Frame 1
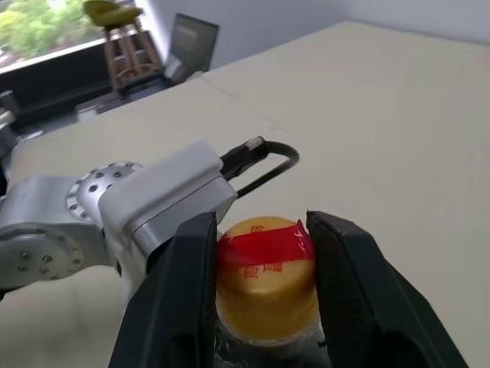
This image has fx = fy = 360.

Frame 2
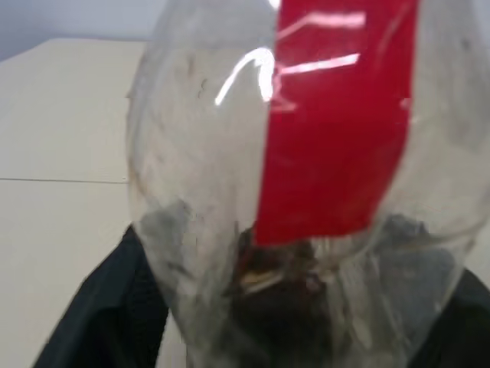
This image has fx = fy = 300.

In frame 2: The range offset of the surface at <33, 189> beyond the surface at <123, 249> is 12 centimeters.
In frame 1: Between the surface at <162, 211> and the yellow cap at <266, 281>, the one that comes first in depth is the yellow cap at <266, 281>.
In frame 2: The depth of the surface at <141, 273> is 7 centimeters.
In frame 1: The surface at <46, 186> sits 22 centimeters from the camera.
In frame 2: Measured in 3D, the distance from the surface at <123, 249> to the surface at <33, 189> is 15 centimeters.
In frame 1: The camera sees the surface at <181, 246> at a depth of 8 centimeters.
